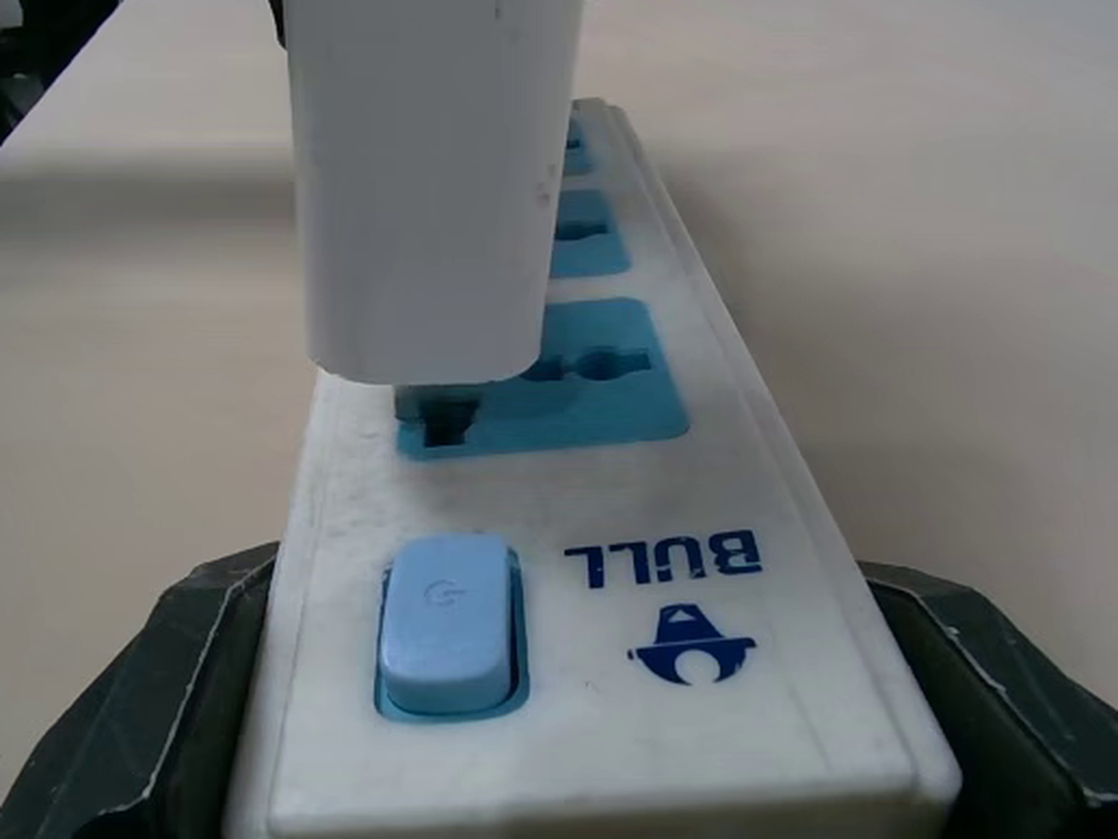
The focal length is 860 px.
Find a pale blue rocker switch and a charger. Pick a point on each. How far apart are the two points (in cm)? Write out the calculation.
Pale blue rocker switch: pixel (448, 623), depth ≈ 7.0 cm
Charger: pixel (431, 171), depth ≈ 7.0 cm
Difference across the image ≈ 3.7 cm
Depth difference = 7.0 - 7.0 = 0.0 cm
Straight-line distance = √(difference across the image² + depth difference²) = √(3.7² + 0.0²) = 3.7 cm
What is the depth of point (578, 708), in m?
0.066
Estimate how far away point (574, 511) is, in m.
0.083
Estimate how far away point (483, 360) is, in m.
0.084
